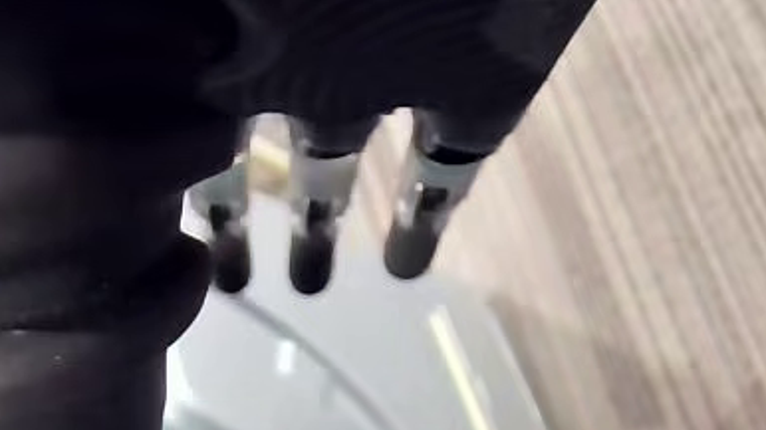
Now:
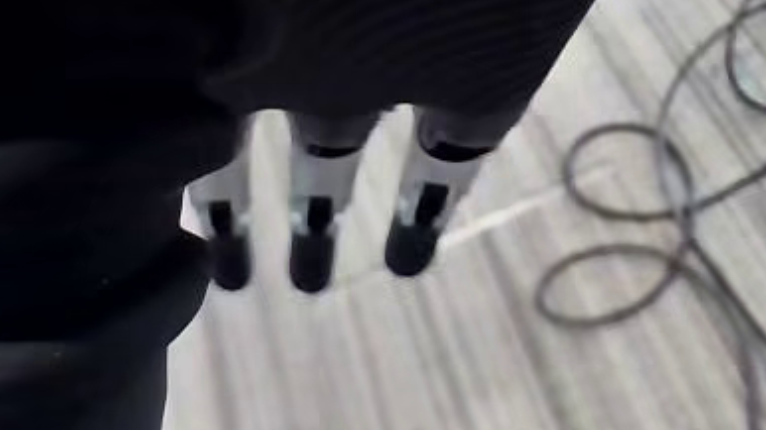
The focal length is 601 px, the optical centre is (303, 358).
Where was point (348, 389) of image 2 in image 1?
out of view
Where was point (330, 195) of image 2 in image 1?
on the gripper
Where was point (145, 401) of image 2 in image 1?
on the gripper
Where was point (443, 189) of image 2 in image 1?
on the gripper
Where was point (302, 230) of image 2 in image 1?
on the gripper
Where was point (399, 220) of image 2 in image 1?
on the gripper
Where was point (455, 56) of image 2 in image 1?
on the gripper
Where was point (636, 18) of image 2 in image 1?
out of view
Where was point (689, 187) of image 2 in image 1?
out of view
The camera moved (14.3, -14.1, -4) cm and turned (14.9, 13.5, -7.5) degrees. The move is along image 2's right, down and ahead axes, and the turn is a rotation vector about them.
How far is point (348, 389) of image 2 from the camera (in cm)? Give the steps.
In image 1: out of view, so can't triangulate
Depth by eye: about 60.1 cm
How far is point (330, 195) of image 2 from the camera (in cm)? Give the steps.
In image 1: it moves with the camera, so can't triangulate
Depth by eye: about 14.2 cm
